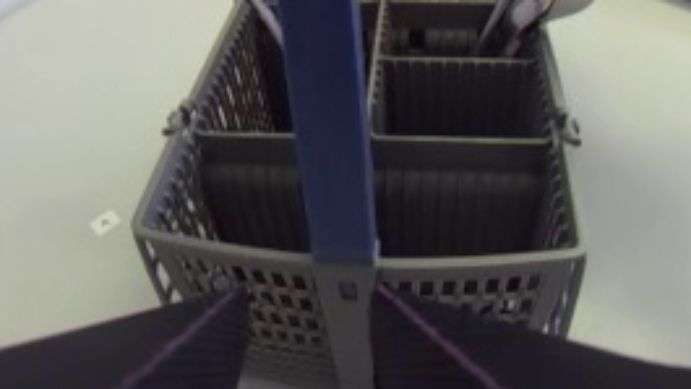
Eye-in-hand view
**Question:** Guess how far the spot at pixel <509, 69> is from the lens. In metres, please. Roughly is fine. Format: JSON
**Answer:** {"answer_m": 0.29}

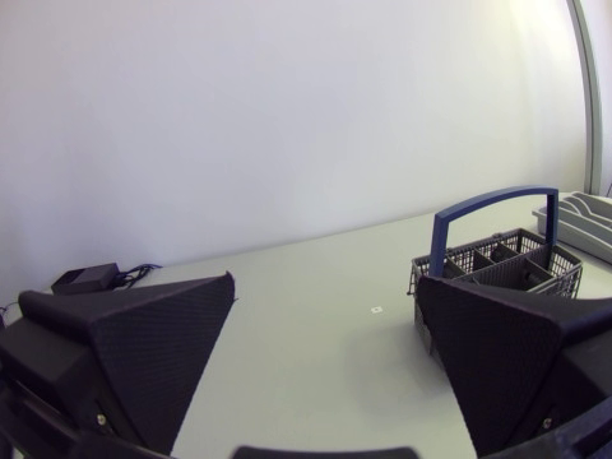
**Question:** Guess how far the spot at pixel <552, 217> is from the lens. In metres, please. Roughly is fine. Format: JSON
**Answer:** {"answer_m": 0.30}

